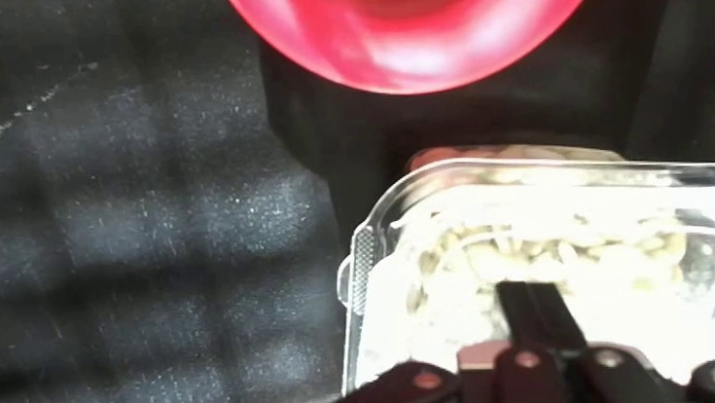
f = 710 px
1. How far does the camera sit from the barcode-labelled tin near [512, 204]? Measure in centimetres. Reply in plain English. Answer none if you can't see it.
none
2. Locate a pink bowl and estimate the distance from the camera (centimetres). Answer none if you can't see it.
[398, 37], 23.6 cm
